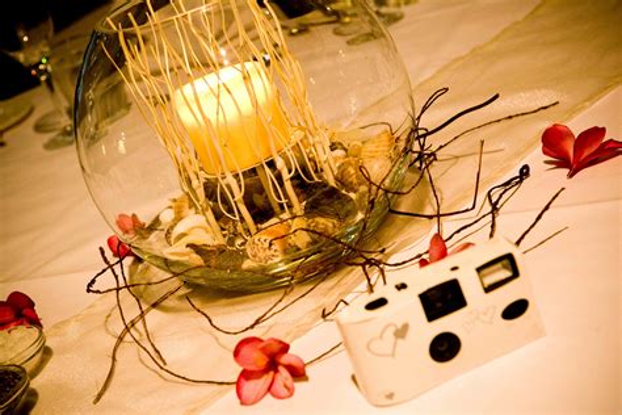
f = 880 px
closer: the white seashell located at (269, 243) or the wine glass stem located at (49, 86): white seashell
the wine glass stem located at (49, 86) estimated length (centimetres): 9.5
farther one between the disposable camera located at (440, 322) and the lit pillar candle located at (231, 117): lit pillar candle
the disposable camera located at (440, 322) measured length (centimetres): 10.5
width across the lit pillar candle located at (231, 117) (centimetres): 7.2
